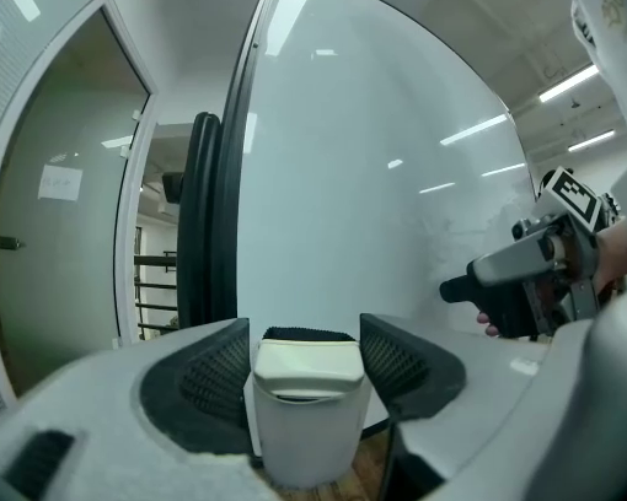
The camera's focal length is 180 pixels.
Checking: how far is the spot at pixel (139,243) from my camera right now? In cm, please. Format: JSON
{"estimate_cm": 333.1}
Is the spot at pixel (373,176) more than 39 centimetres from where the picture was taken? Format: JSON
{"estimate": false}
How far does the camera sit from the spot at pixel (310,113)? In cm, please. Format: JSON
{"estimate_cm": 14.6}
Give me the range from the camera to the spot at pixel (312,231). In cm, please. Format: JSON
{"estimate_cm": 14.7}
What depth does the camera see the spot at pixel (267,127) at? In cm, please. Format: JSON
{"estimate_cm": 13.2}
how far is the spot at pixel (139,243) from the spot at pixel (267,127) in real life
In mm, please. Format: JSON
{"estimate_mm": 5144}
